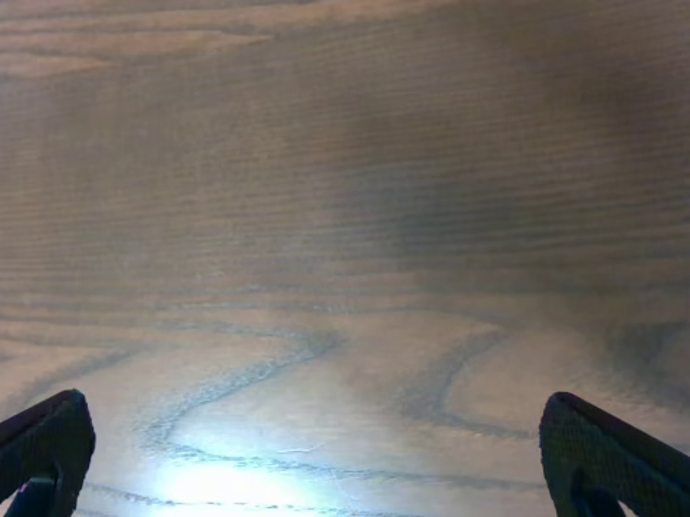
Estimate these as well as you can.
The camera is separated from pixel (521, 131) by 24.9cm.
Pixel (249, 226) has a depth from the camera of 25.3cm.
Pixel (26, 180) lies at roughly 27.2cm from the camera.
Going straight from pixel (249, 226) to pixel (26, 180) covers 14.9cm.
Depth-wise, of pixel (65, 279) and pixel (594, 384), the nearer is pixel (594, 384).
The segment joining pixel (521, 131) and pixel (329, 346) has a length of 14.9cm.
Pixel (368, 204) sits 24.9cm from the camera.
